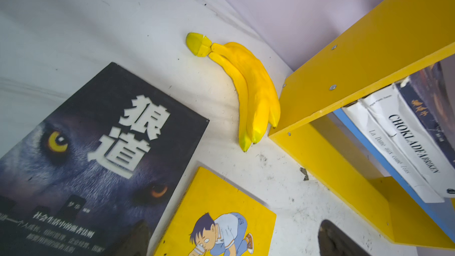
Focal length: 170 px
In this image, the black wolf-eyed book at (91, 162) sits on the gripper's left.
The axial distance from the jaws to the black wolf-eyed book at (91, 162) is 0.082 m.
